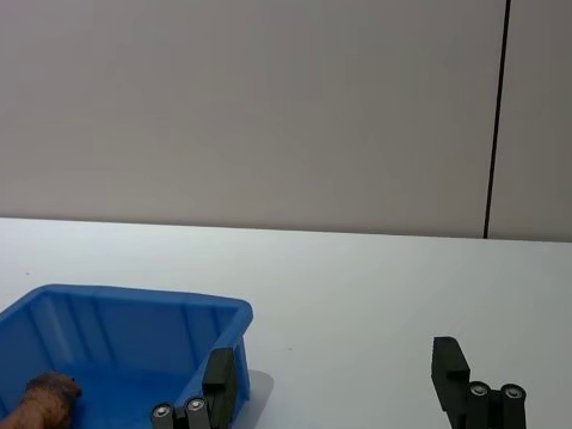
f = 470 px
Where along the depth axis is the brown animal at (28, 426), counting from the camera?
293 mm
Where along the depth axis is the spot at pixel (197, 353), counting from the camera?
350 mm
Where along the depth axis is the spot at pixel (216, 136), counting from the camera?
573 mm
